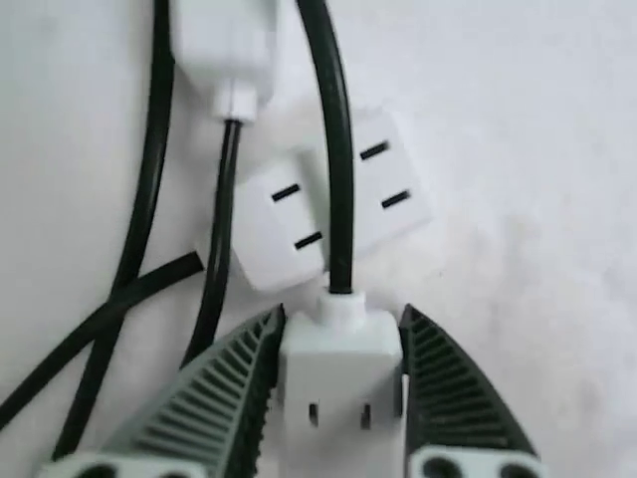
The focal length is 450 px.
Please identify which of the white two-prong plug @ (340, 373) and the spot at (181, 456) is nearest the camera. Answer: the spot at (181, 456)
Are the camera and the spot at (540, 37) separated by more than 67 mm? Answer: yes
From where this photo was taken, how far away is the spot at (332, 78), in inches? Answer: 3.9 in
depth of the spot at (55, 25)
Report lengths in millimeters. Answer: 135 mm
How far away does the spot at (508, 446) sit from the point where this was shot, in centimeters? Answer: 8.3 cm
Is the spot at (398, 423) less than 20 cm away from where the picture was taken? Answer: yes
